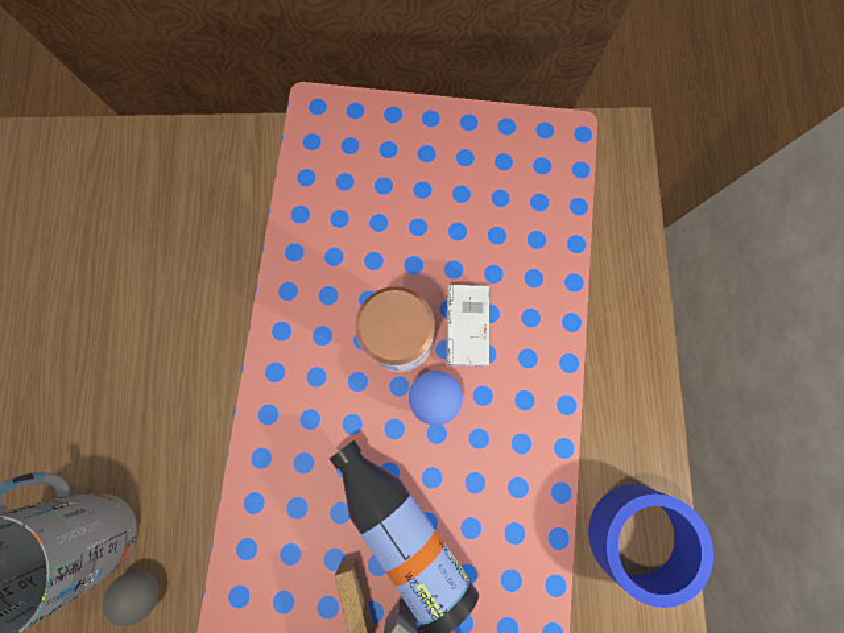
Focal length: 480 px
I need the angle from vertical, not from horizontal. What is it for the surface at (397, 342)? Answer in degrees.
90 deg
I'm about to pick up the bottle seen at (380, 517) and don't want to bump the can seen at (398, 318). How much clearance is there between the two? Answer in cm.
7.6cm
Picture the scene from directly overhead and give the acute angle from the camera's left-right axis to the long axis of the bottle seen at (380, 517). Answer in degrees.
54 deg
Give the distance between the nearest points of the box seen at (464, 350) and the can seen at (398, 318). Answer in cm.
1.6cm
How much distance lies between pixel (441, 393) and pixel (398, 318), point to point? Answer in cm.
9.9cm
